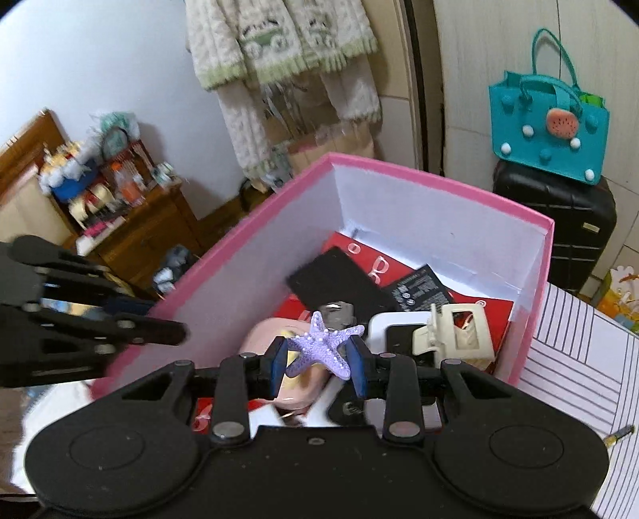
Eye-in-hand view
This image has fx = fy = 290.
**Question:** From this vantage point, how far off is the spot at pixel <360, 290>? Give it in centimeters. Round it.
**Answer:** 25

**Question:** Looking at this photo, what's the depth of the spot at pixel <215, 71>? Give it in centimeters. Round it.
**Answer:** 61

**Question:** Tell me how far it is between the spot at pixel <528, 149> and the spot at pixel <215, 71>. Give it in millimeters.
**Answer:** 801

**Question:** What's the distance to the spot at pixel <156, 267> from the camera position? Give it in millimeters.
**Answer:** 1037

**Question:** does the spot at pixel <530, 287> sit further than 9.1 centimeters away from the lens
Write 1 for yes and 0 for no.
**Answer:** 1

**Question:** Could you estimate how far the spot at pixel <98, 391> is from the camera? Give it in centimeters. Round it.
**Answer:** 16

